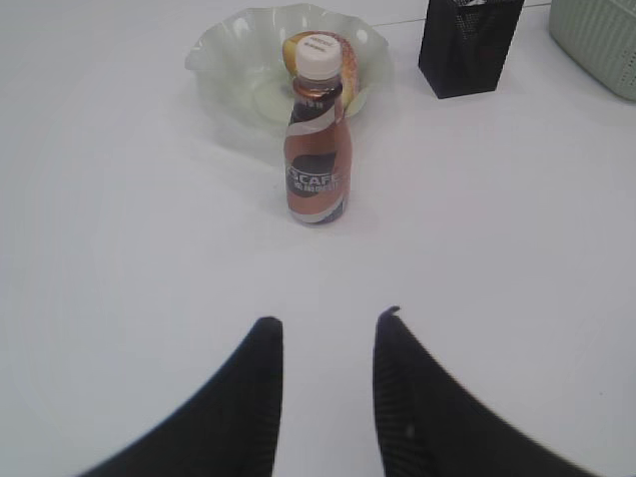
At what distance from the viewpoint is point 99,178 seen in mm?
491

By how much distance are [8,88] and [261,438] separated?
637mm

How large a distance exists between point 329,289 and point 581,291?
209mm

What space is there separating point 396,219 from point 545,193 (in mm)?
150

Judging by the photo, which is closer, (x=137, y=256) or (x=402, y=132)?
(x=137, y=256)

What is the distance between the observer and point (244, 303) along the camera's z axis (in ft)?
1.329

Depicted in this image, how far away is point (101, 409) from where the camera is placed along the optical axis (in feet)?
1.162

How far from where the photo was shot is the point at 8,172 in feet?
1.628

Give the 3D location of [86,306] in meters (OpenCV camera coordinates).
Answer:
(-0.187, 0.054, 0.404)

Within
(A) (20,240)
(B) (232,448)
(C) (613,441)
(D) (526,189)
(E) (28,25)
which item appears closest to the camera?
(B) (232,448)

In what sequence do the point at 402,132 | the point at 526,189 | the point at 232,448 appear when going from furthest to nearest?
the point at 402,132 → the point at 526,189 → the point at 232,448

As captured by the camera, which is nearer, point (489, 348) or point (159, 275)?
point (489, 348)

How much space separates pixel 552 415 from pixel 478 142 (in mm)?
282

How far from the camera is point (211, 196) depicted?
476 mm

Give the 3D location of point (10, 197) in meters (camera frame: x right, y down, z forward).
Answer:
(-0.294, -0.039, 0.476)

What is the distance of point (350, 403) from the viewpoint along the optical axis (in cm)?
35.6

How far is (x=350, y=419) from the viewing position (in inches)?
13.74

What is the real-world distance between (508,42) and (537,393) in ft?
1.188

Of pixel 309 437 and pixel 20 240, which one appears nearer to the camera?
pixel 309 437

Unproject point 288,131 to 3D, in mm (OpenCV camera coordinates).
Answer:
(-23, -85, 391)

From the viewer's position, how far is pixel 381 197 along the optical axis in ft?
1.558

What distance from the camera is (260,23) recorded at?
57.1 cm

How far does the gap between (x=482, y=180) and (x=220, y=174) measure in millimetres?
261
